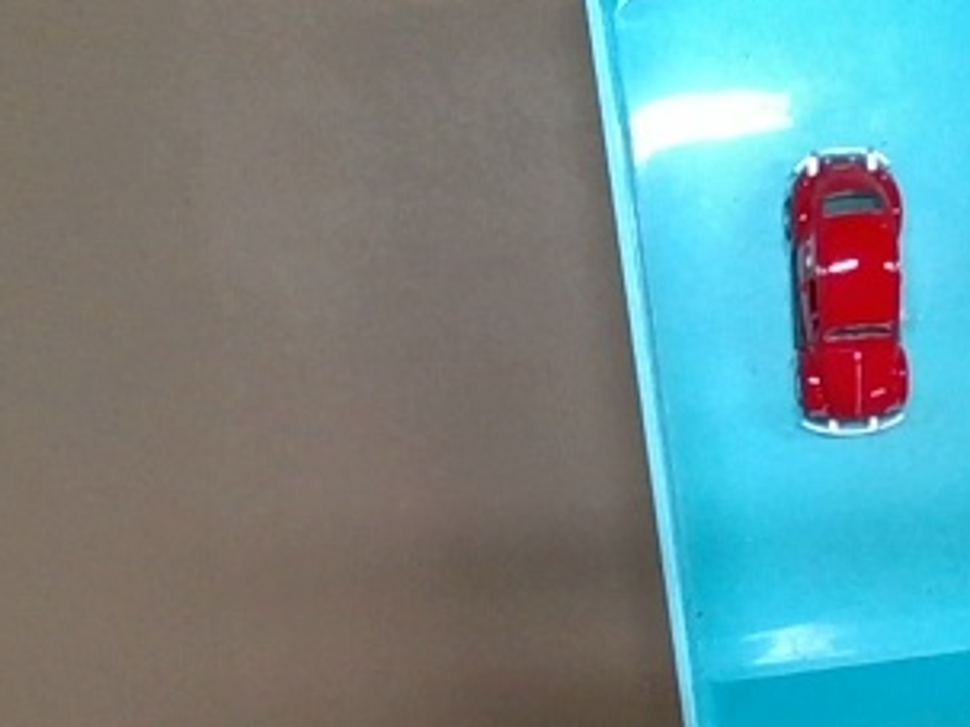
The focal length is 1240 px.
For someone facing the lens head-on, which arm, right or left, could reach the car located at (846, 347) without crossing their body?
left
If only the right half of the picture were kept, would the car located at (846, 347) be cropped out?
no
